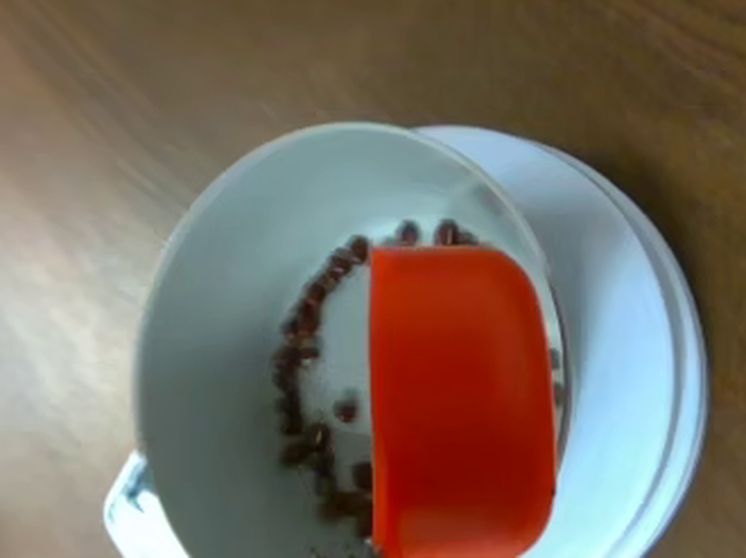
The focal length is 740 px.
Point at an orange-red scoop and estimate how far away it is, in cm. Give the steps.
Pixel: (464, 455)
Edge pixels: (372, 411), (553, 406)
Span in the image = sqrt((553 - 372)**2 + (411 - 406)**2) = 181 px
True span ~ 2.7 cm
Distance = focal length * true span / span in the image = 740 * 2.7 / 181 = 11.0 cm
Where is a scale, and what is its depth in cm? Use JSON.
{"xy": [620, 288], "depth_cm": 18.5}
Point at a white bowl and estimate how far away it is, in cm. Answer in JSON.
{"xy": [344, 177], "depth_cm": 19.6}
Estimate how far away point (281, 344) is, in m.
0.230
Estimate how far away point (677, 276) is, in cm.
19.6
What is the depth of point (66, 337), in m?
0.345
